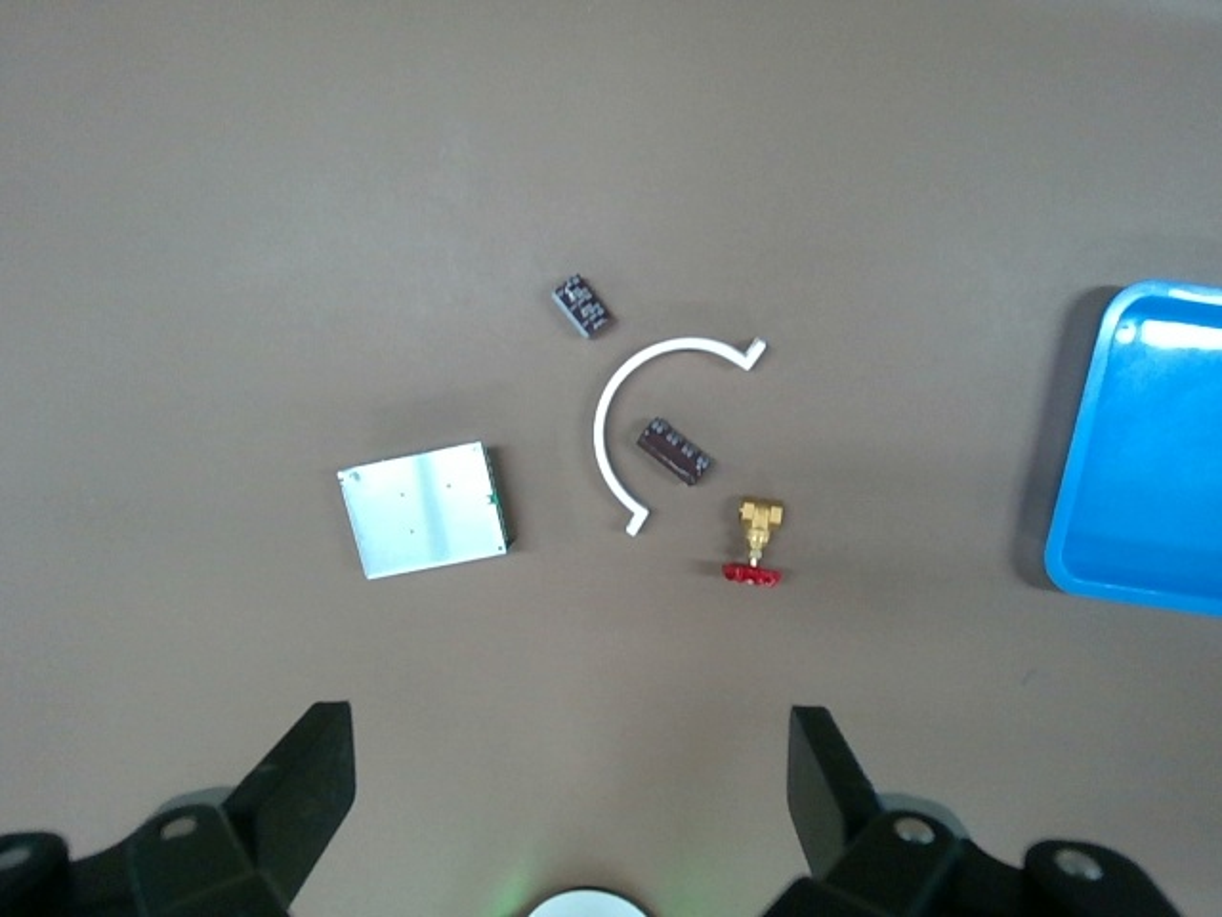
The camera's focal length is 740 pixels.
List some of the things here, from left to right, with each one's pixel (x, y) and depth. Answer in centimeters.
- silver metal box: [436, 509]; 63.8 cm
- white curved plastic part: [745, 360]; 61.6 cm
- brass valve: [758, 518]; 63.4 cm
- blue plastic tray: [1137, 516]; 63.5 cm

